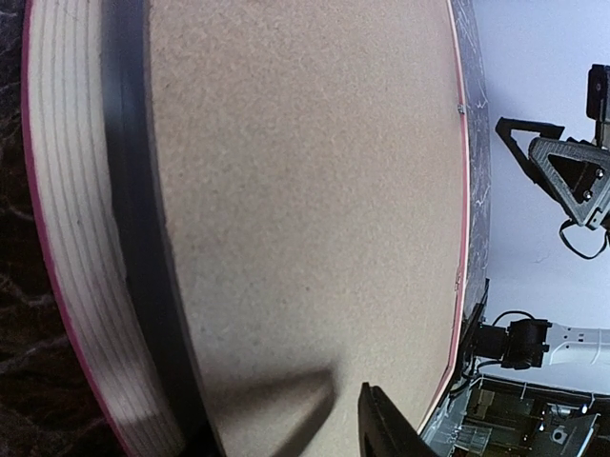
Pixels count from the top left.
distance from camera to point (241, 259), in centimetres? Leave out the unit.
8.0

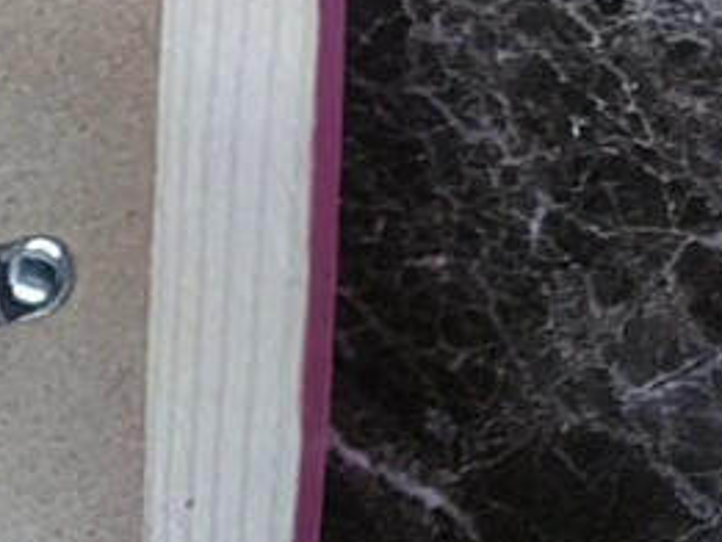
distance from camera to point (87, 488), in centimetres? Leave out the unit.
9.5

